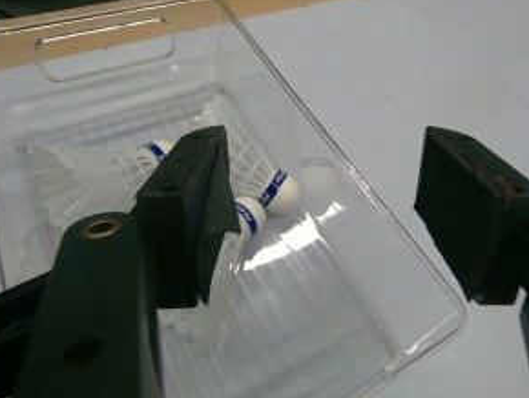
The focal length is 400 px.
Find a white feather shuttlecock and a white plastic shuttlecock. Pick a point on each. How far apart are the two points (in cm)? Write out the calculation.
White feather shuttlecock: at (192, 320), depth ≈ 21.6 cm
White plastic shuttlecock: at (99, 174), depth ≈ 20.7 cm
Difference across the image ≈ 9.2 cm
Depth difference = 21.6 - 20.7 = 0.9 cm
Total distance = √(difference across the image² + depth difference²) = √(9.2² + 0.9²) = 9.2 cm
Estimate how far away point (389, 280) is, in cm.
24.8
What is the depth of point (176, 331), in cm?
21.3
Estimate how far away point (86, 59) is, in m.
0.330
